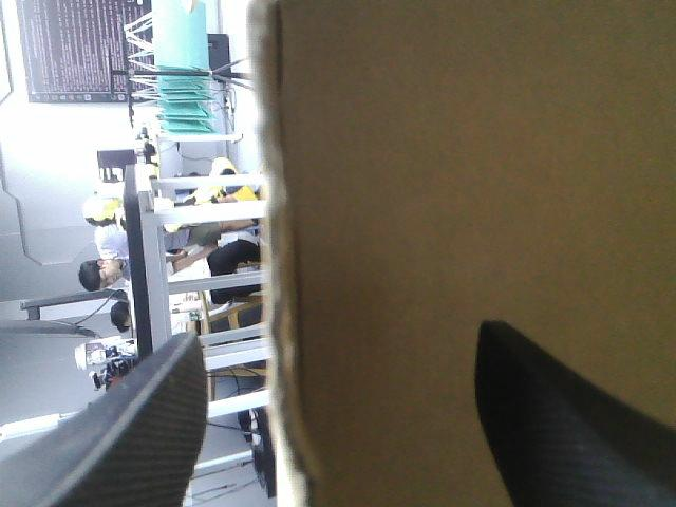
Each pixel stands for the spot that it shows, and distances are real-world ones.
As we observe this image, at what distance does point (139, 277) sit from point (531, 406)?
1.78 meters

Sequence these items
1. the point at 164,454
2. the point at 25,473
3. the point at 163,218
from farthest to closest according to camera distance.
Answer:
the point at 163,218
the point at 164,454
the point at 25,473

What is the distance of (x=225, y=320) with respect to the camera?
11.530 ft

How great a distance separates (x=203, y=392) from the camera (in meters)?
0.12

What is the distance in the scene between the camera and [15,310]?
5.42 m

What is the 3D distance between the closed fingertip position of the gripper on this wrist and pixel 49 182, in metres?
5.91

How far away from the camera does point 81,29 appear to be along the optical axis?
4.99 metres

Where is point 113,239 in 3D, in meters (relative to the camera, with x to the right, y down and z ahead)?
(-1.362, 0.073, 3.254)

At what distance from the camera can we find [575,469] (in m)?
0.08

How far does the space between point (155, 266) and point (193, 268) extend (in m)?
1.89

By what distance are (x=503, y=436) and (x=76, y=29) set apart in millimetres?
5785

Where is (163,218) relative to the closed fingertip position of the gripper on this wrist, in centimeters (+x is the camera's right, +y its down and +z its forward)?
(-59.3, -6.4, 169.9)

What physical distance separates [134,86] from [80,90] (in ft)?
6.33

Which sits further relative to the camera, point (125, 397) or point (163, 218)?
point (163, 218)

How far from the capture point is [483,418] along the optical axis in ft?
0.37

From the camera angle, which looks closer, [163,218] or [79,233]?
[163,218]

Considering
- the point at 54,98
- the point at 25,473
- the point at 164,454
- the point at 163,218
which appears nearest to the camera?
the point at 25,473

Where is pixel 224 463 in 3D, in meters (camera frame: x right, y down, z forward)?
(-0.585, 1.267, 2.825)

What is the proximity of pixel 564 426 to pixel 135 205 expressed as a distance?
1.80 m

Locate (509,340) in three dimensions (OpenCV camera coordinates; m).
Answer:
(0.035, 0.023, 0.105)

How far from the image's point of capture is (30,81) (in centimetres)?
499.9

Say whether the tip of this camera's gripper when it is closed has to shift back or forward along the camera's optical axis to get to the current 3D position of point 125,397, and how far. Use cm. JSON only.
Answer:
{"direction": "back", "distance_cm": 3.3}

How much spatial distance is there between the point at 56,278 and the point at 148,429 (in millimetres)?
6162

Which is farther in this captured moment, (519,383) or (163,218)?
(163,218)

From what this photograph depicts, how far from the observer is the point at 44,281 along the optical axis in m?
5.50

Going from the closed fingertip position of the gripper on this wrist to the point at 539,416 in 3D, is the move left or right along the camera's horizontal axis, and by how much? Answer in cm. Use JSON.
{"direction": "right", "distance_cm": 3.3}

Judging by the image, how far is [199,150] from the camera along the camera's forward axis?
5.40 meters
